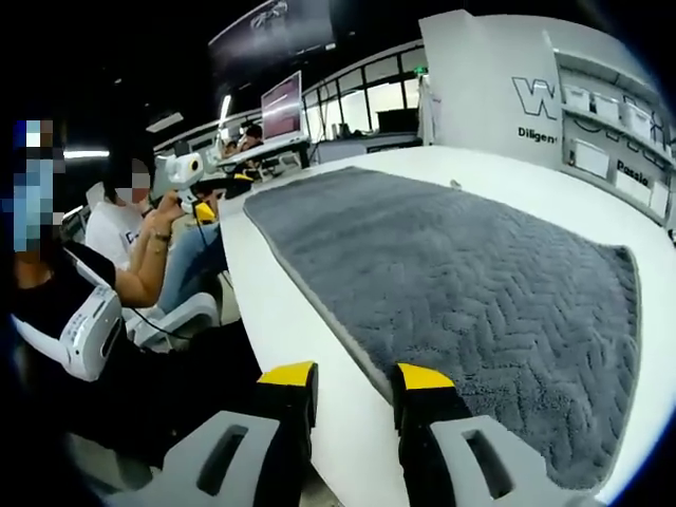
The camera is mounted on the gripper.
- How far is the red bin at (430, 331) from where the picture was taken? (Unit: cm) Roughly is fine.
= not visible
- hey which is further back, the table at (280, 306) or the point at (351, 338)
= table at (280, 306)
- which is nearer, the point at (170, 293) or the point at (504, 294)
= point at (504, 294)
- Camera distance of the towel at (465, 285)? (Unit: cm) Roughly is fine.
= 17
